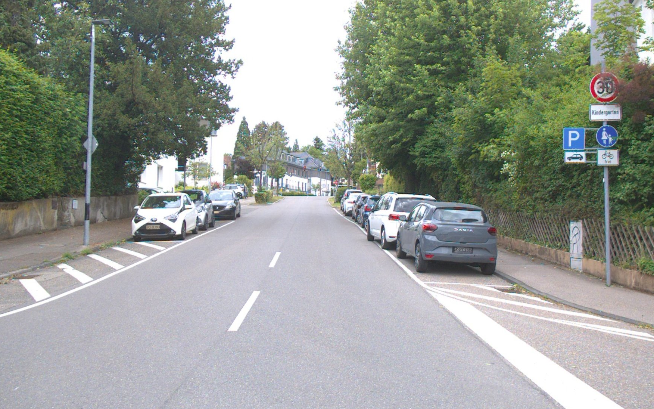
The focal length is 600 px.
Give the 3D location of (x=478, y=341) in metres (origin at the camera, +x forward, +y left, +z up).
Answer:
(6.94, -1.74, -1.51)

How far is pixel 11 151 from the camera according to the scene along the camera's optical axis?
16.5m

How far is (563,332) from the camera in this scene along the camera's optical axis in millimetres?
7652

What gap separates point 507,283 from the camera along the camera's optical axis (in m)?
12.2

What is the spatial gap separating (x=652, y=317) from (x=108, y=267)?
34.3 ft

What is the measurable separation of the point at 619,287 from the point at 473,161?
34.7 feet

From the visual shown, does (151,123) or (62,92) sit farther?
(151,123)

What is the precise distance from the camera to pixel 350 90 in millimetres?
32874

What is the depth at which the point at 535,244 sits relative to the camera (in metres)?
16.2

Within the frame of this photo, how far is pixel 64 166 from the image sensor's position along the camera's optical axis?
22.5 m

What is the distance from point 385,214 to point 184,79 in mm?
11295

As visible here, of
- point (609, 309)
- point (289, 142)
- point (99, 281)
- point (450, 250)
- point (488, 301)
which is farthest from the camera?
point (289, 142)

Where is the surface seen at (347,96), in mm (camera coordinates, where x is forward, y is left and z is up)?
(34874, -1206, 5932)

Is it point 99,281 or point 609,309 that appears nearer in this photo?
point 609,309

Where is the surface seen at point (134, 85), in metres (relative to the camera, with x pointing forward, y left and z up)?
(21.94, 7.00, 4.11)

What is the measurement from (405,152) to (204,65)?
11.3 m

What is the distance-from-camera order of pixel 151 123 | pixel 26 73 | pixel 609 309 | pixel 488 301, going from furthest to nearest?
pixel 151 123 > pixel 26 73 > pixel 488 301 > pixel 609 309

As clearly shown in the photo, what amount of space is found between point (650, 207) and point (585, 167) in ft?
7.13

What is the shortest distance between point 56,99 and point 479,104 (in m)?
13.6

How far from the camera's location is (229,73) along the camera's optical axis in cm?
3047

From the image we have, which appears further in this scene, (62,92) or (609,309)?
(62,92)

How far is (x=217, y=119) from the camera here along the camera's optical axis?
28.6 m

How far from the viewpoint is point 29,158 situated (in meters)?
17.7
